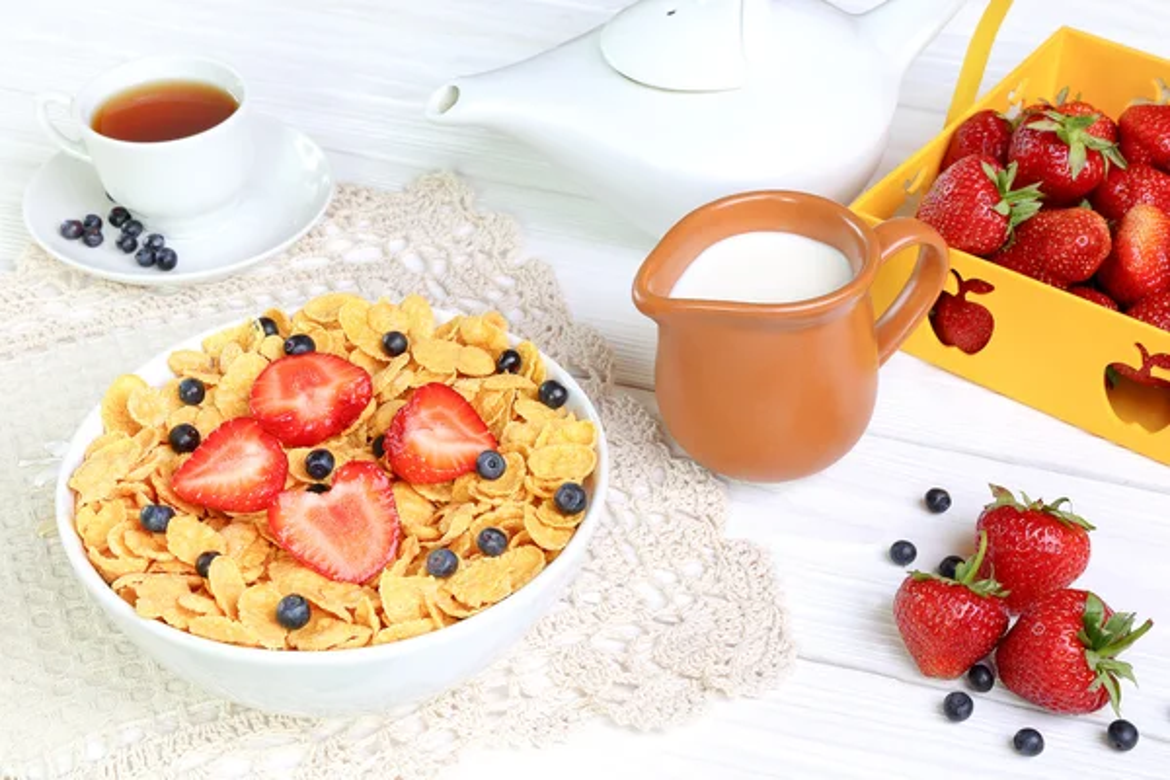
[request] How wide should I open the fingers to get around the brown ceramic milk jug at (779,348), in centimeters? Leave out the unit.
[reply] 11
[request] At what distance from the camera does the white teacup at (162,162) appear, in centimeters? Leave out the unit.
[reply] 92
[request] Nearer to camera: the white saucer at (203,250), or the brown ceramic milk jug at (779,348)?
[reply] brown ceramic milk jug
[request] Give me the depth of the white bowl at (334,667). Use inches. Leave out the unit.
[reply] 27
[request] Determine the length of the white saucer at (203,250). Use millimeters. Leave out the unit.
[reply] 135
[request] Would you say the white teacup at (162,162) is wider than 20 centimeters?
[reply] no
